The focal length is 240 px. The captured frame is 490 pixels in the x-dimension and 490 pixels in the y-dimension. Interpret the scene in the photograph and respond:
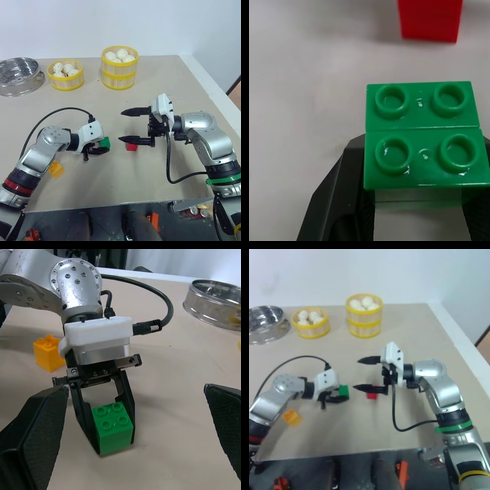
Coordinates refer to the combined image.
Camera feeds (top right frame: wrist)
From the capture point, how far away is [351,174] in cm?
7.1

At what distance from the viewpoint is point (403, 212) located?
0.281 ft

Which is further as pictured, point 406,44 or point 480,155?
point 406,44

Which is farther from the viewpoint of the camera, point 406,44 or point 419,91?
point 406,44

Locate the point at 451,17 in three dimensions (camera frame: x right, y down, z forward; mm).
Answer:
(37, -47, 107)

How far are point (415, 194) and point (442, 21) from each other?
0.08 m

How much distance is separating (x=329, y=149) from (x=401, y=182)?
0.151 feet

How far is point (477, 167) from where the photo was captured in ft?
0.21

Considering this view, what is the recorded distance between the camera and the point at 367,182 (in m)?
0.07

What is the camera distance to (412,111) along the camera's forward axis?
0.243ft

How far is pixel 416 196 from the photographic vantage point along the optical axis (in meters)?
0.07

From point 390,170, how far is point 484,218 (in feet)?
0.10

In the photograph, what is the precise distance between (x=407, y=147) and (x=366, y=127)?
0.60 inches

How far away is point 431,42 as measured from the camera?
12.4 cm

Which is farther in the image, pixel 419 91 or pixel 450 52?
pixel 450 52

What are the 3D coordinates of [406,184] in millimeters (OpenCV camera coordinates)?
(10, 17, 64)

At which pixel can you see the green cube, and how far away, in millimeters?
[425,144], 68 millimeters

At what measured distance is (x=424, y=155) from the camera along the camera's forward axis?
66 millimetres
